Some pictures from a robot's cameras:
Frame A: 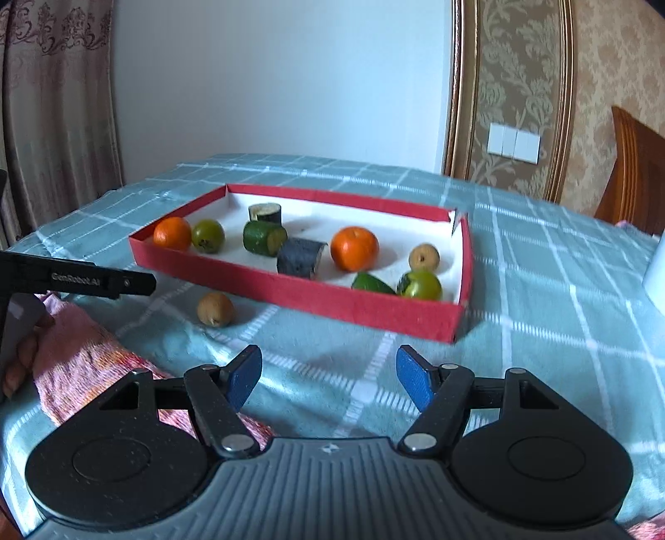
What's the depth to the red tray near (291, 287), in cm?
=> 21.9
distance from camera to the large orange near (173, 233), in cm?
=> 28.1
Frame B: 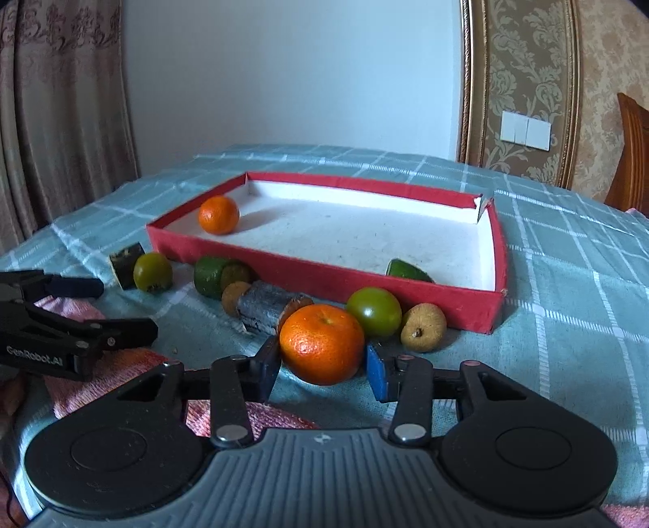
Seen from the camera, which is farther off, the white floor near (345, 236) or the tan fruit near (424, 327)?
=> white floor
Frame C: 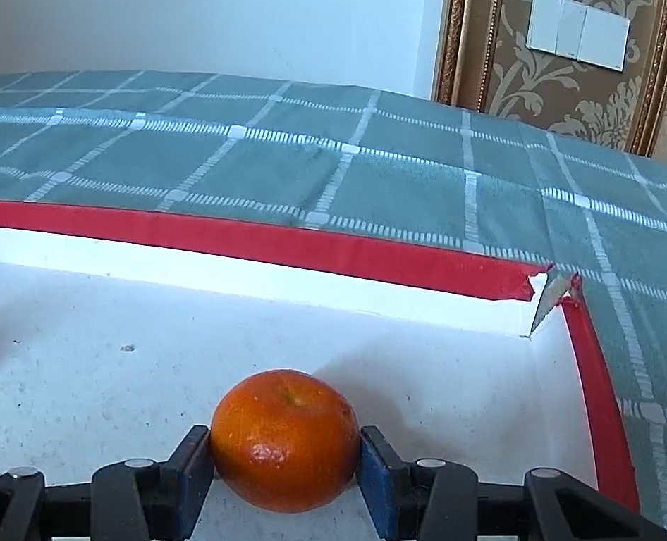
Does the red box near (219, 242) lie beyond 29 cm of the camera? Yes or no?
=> No.
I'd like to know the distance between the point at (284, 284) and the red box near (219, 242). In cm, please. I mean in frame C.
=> 3.4
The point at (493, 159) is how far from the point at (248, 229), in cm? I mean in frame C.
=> 26.0
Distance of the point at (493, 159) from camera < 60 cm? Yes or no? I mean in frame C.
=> Yes.
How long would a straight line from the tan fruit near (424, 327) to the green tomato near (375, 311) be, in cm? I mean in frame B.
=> 3.1
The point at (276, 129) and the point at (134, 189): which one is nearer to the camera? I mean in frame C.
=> point at (134, 189)
